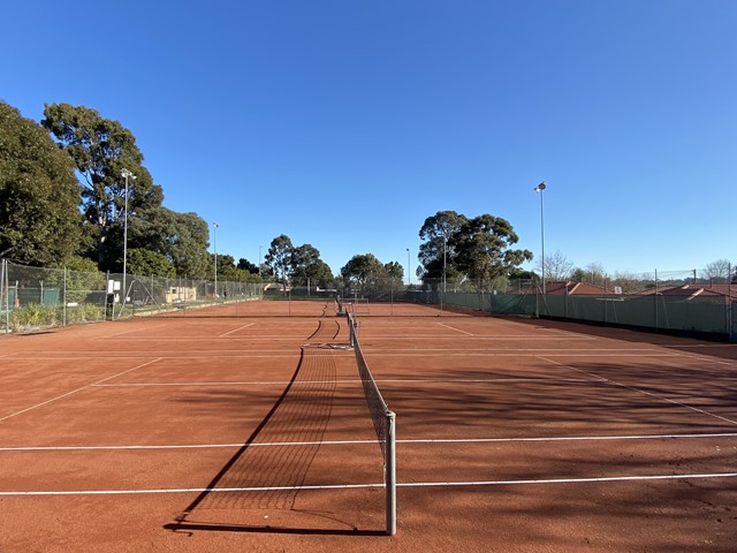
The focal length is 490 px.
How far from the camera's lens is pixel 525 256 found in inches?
2886

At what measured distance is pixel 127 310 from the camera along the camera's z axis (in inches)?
1373

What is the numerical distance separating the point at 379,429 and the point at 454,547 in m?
1.89

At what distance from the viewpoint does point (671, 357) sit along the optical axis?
627 inches

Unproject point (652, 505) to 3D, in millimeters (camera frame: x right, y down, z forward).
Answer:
(2772, 2232, 4793)

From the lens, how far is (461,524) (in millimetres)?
4402

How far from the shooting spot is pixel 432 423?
308 inches

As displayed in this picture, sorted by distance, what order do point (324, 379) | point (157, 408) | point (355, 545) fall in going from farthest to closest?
point (324, 379) → point (157, 408) → point (355, 545)

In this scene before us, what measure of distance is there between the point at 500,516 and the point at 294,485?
85.6 inches

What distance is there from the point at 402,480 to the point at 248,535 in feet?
6.08

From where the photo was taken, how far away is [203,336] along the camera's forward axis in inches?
886

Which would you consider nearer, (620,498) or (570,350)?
(620,498)

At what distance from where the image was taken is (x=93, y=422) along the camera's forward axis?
316 inches

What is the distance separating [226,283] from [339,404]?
6247 centimetres

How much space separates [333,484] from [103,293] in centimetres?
3190

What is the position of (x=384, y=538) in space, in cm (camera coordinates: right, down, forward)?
(13, 221, 413)

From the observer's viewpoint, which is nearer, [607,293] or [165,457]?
[165,457]

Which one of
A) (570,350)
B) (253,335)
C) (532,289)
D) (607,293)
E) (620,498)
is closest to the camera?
(620,498)

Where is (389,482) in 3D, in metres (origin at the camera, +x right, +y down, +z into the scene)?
(0.18, 1.70, 4.05)

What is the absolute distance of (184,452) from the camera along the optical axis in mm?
6504

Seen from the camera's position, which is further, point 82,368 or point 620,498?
point 82,368

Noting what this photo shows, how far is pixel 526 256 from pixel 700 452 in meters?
70.3

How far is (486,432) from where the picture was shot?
7.30m
